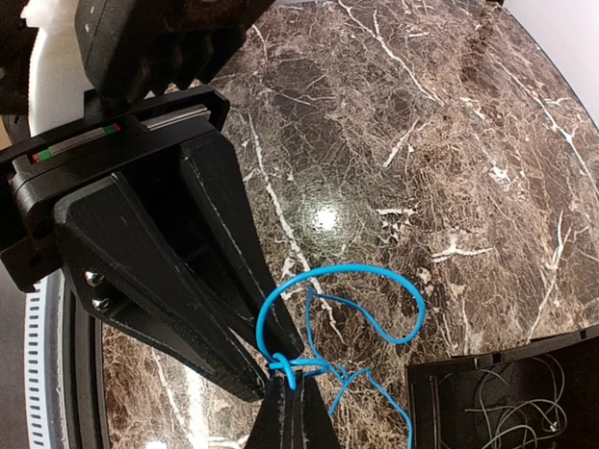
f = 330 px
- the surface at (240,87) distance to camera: 40.6 cm
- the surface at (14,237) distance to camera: 7.1 cm
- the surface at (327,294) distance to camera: 29.4 cm
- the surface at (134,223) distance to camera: 8.0 cm
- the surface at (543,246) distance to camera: 29.5 cm
